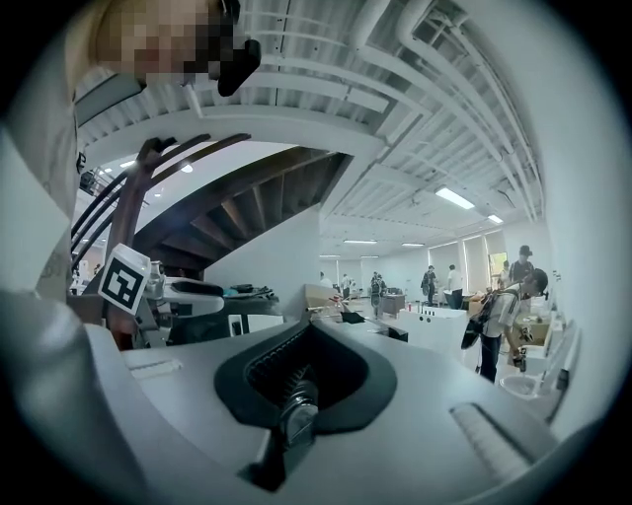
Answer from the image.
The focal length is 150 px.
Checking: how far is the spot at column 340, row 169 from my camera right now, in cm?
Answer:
163.0
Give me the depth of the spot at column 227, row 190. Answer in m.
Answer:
0.936
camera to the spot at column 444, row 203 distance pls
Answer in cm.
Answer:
237.8
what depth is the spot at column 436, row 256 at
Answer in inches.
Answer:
166.6
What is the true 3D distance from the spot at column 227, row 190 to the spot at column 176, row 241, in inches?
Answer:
25.9
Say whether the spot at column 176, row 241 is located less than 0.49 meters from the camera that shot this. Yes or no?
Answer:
no
